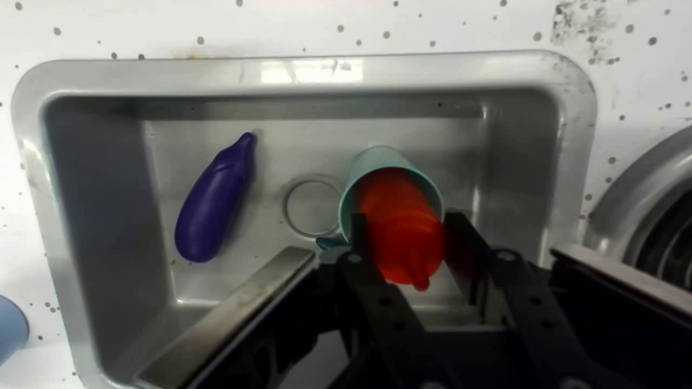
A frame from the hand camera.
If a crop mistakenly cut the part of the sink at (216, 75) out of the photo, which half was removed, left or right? Left
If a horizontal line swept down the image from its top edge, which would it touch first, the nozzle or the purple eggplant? The purple eggplant
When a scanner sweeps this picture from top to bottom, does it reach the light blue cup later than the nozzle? No
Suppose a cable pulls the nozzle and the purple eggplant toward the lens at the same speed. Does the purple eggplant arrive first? No
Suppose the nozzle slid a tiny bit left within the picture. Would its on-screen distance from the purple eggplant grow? No
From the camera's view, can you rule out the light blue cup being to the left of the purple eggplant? Yes
